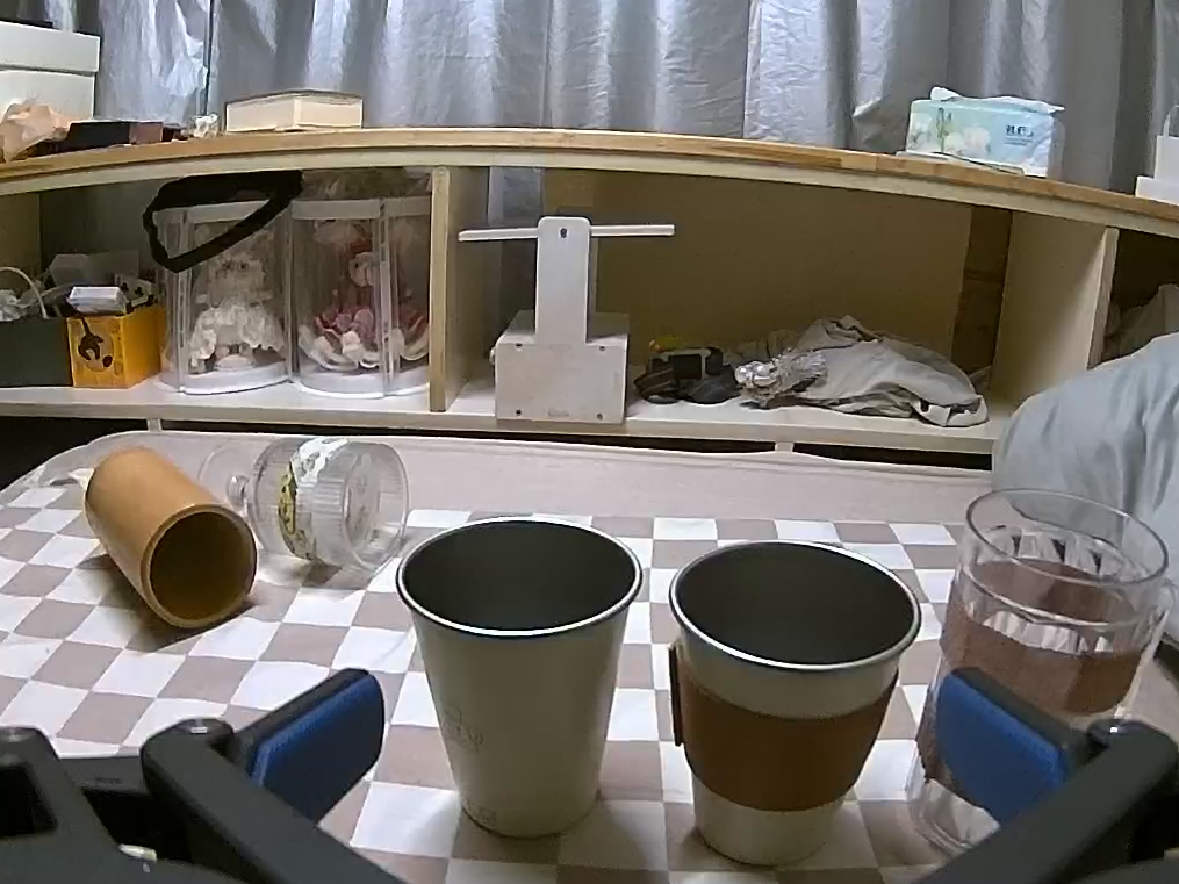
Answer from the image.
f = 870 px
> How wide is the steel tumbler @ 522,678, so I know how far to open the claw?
My estimate is 6.6 cm.
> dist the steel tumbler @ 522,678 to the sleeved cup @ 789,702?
roughly 8.3 cm
